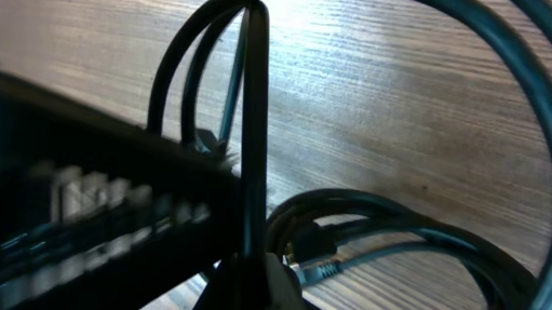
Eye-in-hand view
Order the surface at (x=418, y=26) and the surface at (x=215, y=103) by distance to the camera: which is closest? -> The surface at (x=418, y=26)
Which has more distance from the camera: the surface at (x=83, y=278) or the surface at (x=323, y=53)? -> The surface at (x=323, y=53)
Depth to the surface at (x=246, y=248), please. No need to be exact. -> 85 mm
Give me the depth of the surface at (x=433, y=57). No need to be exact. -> 196 mm
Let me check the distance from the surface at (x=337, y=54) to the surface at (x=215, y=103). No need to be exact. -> 106 mm
